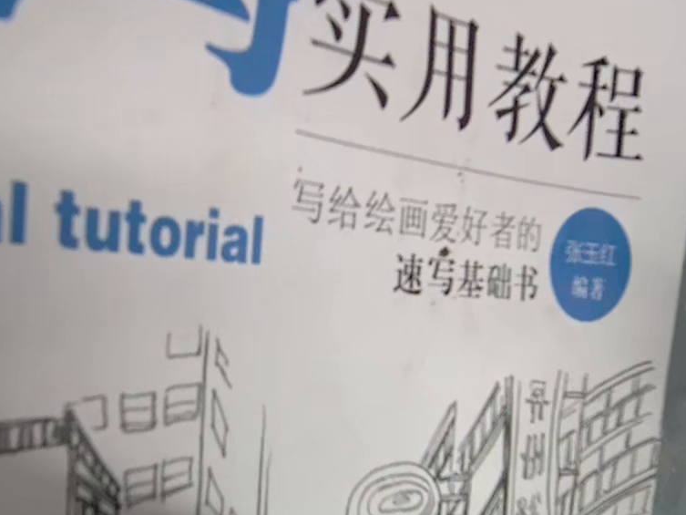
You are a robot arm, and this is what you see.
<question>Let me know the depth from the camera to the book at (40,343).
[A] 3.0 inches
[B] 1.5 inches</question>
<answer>A</answer>
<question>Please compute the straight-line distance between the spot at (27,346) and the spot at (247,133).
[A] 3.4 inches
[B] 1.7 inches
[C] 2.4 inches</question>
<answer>B</answer>
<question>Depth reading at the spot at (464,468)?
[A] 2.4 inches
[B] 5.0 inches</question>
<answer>B</answer>
